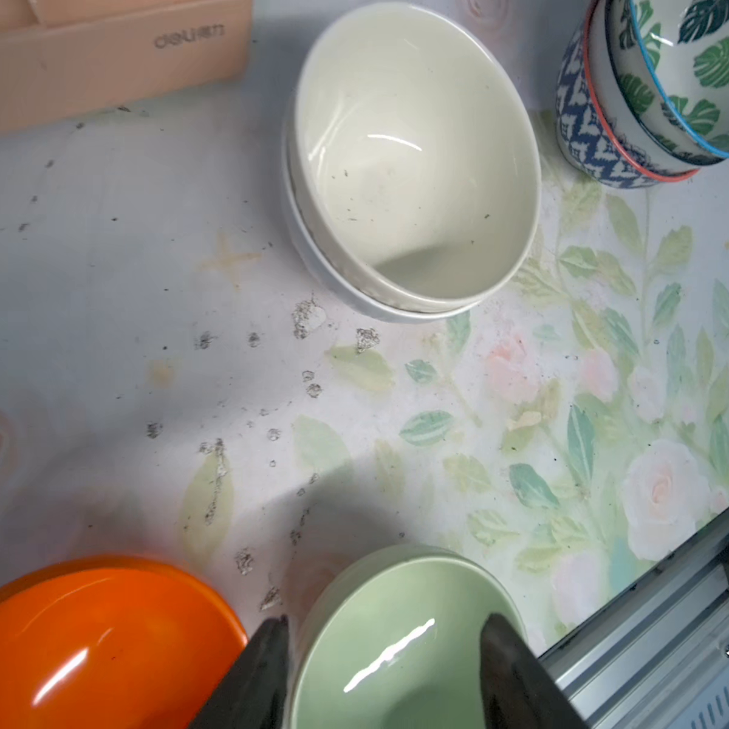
To be in line with the pale green bowl at column 398, row 616, the fingertips should slide 0.6 cm to the right.
Compared with the jaws, the orange bowl at column 107, row 641 is off to the left.
To line up with the round cream ceramic bowl at column 415, row 153, the gripper must shift right.
Projected onto the approach axis, the distance from the fingertips to the orange bowl at column 107, row 641 comes to 4.7 cm.
In the eye-in-hand camera, the up/down gap between the gripper's aim and the pale green bowl at column 398, row 616 is 10.8 cm down.
